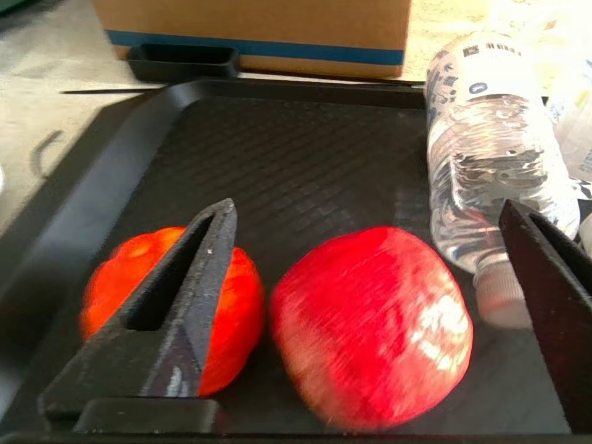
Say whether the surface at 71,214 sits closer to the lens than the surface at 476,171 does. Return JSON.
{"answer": false}
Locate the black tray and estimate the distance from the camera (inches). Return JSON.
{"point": [287, 147], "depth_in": 11.8}
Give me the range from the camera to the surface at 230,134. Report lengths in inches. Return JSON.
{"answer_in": 12.4}
